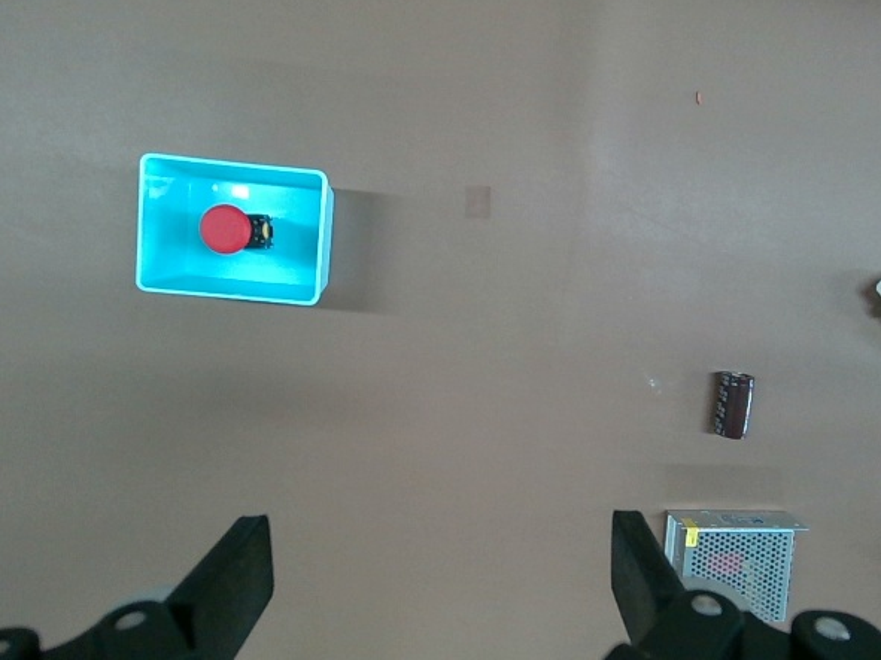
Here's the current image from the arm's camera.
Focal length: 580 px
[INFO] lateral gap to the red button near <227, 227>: left by 7.4 in
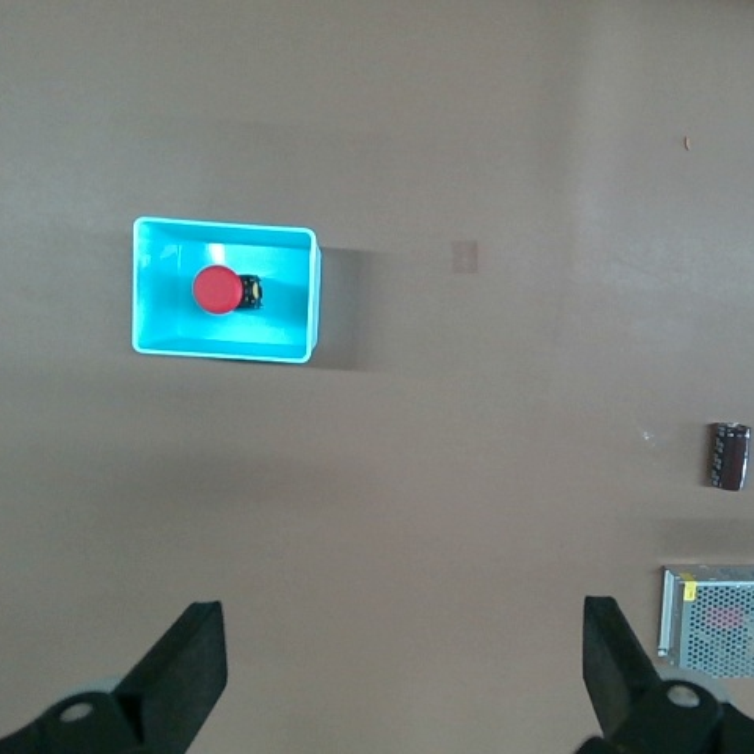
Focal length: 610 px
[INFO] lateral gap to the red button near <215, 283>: left by 6.8 in
